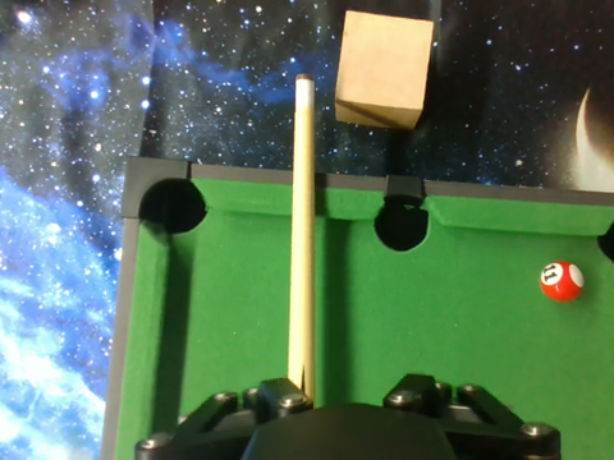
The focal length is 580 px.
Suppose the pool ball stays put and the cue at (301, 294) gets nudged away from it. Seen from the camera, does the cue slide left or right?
left

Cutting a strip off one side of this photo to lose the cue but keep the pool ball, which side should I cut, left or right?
left

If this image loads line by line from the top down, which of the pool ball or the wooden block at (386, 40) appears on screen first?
the wooden block

